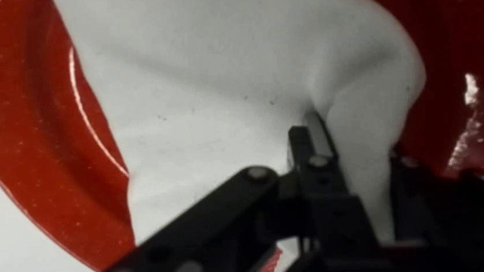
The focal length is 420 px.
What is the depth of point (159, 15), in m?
0.169
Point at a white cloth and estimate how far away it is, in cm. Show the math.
Pixel: (229, 41)
Edges: (87, 77), (423, 71)
Size in the image = sqrt((423 - 87)^2 + (77 - 71)^2) = 336 px
Physical size: about 14.0 cm
Depth = focal length * physical size / size in the image = 420 * 14.0 / 336 = 17.5 cm
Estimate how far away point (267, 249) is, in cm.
12.2
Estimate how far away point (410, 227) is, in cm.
11.1
